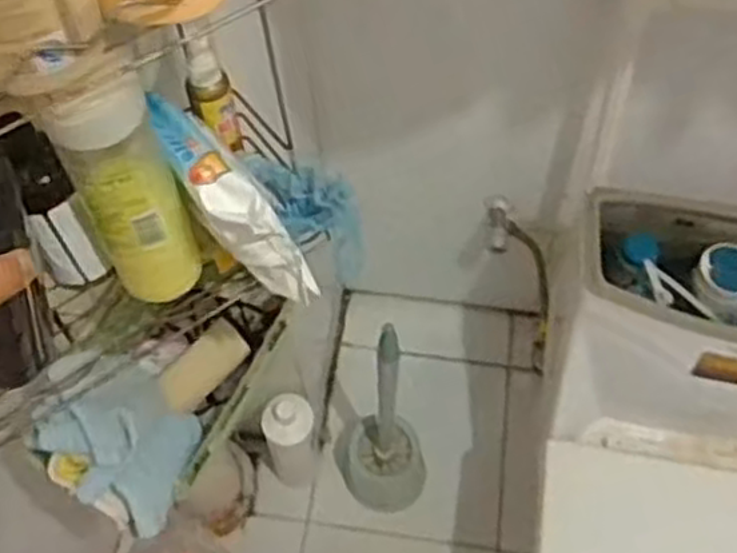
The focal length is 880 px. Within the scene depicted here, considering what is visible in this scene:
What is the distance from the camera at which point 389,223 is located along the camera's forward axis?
1.55 m

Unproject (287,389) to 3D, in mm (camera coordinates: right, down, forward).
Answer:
(-121, 163, 1375)

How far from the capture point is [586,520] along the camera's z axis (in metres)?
1.07

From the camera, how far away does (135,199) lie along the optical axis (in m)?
0.54

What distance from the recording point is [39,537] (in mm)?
1401

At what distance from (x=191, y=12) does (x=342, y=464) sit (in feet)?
3.97

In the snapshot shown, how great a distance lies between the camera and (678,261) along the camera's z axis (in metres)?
1.09

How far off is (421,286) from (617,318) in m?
0.66

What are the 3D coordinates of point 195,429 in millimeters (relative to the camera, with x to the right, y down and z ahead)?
(-158, 135, 839)

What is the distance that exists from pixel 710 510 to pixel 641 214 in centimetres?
34.9

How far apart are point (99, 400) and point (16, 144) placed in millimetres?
287

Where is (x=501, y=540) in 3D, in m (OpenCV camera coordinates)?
(0.218, 0.420, 1.526)

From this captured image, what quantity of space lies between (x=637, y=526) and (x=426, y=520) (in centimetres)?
52.1

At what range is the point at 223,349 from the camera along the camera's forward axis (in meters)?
0.91

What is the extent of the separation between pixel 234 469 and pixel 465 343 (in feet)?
1.50

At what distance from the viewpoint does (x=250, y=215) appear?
527 mm

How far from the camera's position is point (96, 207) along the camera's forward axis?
549 millimetres

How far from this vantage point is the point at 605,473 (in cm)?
108.2
